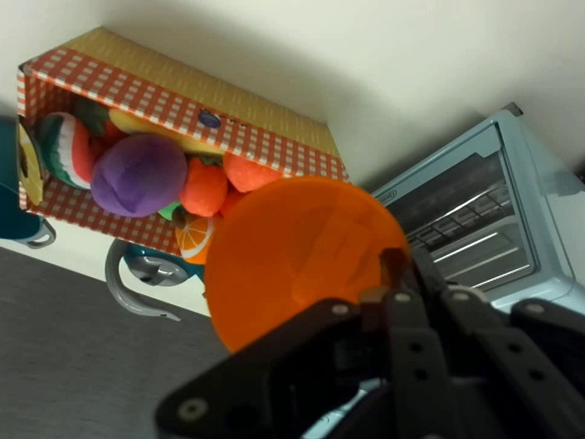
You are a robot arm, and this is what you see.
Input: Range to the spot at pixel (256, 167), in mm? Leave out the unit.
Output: 377
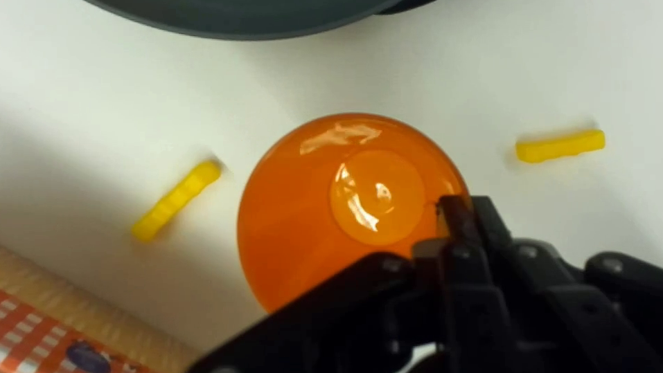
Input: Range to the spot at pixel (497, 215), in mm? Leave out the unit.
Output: 150
